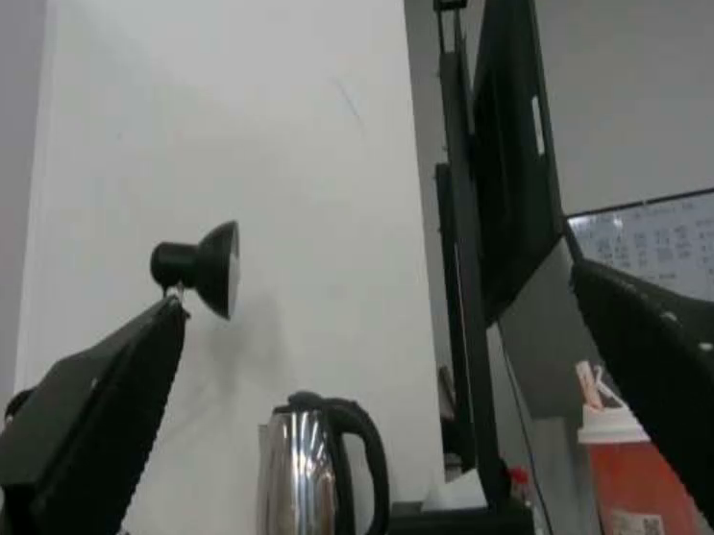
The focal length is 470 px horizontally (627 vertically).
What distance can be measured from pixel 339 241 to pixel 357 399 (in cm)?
20.6

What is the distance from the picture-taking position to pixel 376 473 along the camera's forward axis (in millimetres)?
680

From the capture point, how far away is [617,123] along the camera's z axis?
2.643 m

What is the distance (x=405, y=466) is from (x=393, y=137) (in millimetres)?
419

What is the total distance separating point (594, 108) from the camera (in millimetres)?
2682

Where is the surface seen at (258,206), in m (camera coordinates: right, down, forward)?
(-0.182, -0.085, 0.853)

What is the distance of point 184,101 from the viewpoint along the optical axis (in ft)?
2.938

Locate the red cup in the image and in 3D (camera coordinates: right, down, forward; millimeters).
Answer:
(644, 496), at (237, 142, 398)

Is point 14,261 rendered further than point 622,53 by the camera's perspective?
No

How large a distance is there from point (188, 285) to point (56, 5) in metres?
0.663

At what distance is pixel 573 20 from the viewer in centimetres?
277.9

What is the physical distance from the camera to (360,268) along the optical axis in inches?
32.04

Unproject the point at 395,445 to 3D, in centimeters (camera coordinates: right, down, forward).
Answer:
(6.2, 21.9, 77.8)

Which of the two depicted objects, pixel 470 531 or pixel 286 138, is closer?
pixel 470 531

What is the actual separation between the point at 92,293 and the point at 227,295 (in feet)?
1.281

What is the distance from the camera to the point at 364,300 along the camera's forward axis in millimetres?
809

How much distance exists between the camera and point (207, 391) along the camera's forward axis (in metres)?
0.842

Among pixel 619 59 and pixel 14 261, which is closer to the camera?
pixel 14 261
